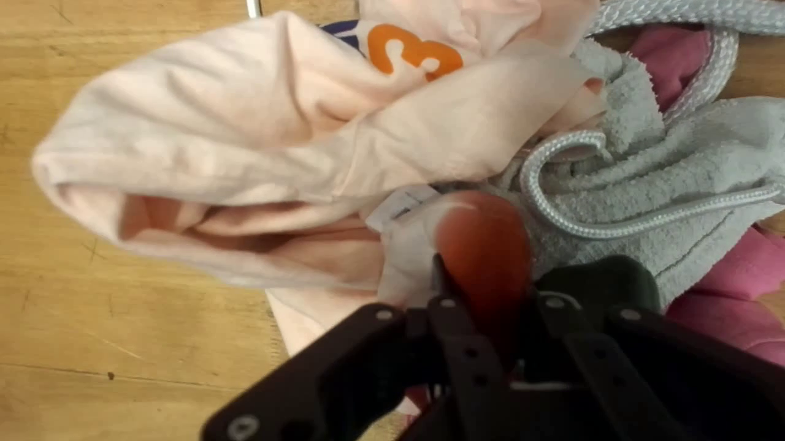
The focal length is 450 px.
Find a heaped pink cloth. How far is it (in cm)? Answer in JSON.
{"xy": [669, 46], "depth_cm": 20.4}
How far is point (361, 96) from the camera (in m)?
0.168
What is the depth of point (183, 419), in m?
0.321
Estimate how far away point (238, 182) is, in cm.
15.0
